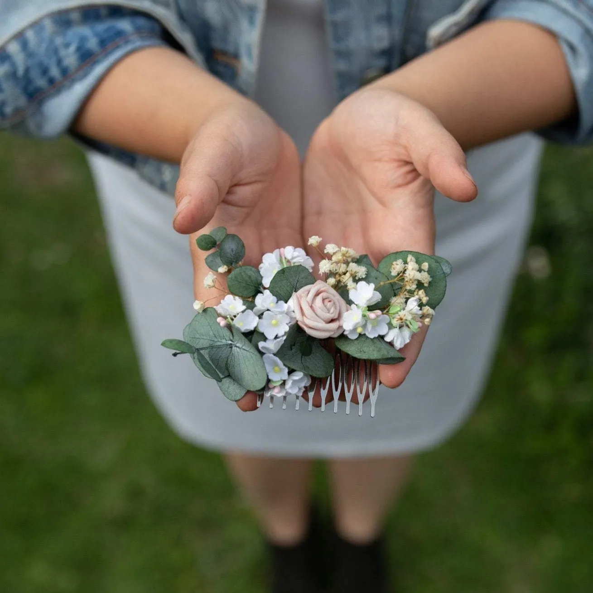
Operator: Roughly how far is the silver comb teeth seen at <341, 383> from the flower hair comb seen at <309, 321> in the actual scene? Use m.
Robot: The distance of the silver comb teeth seen at <341, 383> from the flower hair comb seen at <309, 321> is about 0.040 meters.
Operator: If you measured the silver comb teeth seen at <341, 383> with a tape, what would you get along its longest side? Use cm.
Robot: Tip to tip, the silver comb teeth seen at <341, 383> measures about 6.1 centimeters.
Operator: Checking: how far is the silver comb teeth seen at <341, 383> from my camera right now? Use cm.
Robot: The silver comb teeth seen at <341, 383> lies at roughly 55.0 centimeters from the camera.
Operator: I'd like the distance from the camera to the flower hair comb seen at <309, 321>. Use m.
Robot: The z-distance from the camera to the flower hair comb seen at <309, 321> is 0.529 meters.
